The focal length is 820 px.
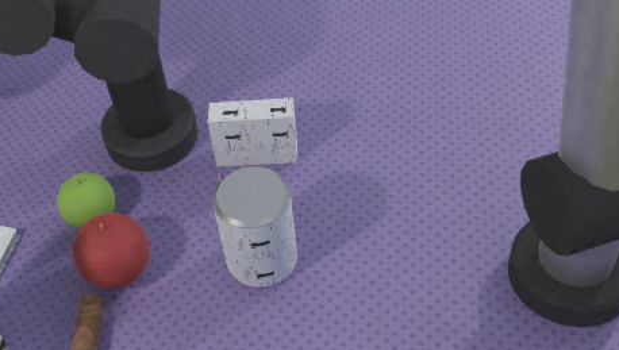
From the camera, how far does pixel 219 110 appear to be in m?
0.90

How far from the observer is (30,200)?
3.036 ft

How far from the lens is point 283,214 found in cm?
76.5

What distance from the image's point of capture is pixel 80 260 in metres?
0.80

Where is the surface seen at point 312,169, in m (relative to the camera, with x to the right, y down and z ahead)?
(0.003, -0.006, 0.935)

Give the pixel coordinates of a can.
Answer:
(256, 226)

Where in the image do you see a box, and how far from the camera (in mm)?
(253, 131), 900 mm

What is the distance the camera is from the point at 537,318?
2.640ft

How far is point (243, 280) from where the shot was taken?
0.83 meters

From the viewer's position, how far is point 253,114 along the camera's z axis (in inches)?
35.01

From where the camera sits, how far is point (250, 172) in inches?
31.20

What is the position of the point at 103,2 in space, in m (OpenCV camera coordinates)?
(-0.204, -0.172, 0.796)
